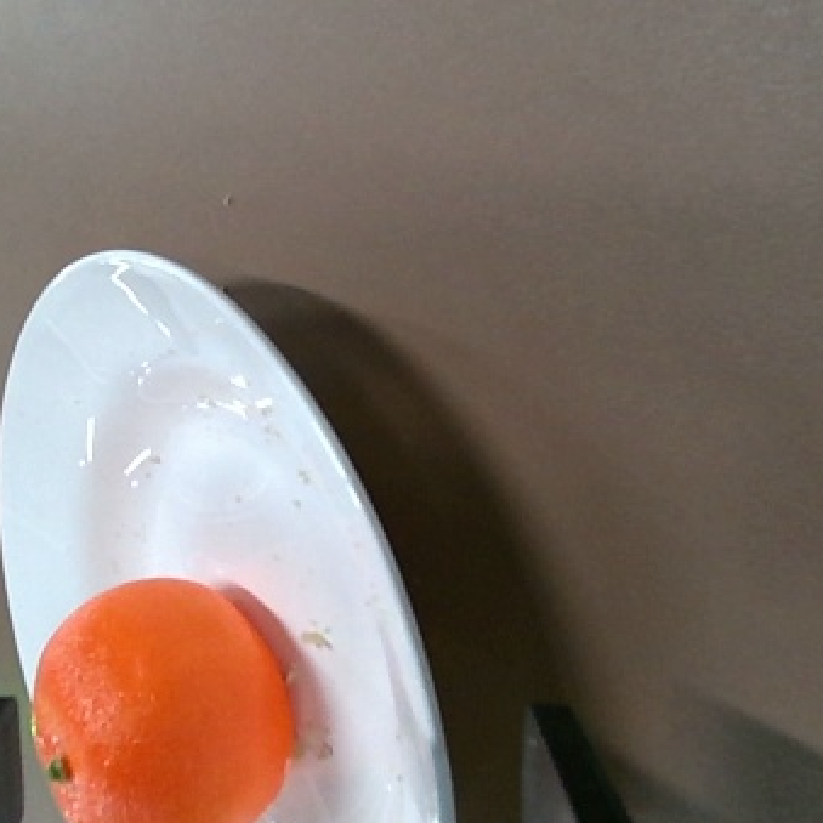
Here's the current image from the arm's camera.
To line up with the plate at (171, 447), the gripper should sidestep left.
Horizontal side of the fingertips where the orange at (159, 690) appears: left
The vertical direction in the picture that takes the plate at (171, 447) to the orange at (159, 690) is down.
